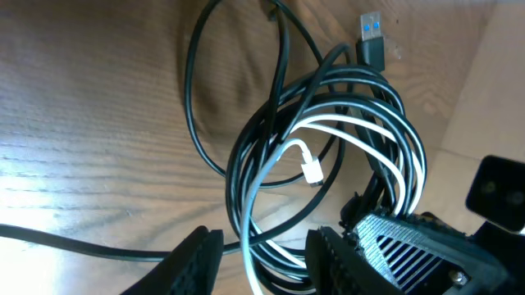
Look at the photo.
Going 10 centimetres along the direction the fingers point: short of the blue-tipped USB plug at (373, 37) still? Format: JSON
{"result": true}
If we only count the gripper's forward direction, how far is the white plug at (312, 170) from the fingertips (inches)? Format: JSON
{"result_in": 2.4}
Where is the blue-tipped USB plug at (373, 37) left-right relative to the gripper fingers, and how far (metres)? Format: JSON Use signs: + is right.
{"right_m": 0.128}
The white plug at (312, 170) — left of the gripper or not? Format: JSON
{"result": false}
